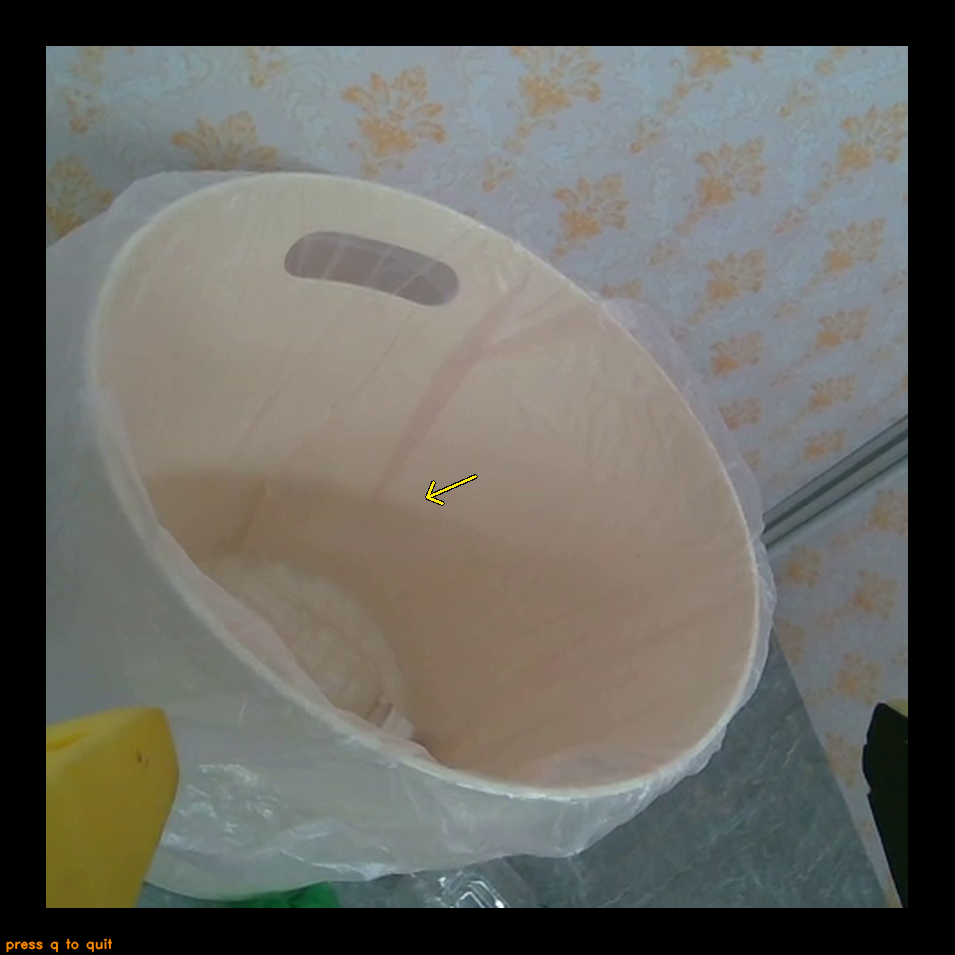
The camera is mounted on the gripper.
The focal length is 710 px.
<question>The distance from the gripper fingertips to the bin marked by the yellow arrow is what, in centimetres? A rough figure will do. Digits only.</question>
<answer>36</answer>
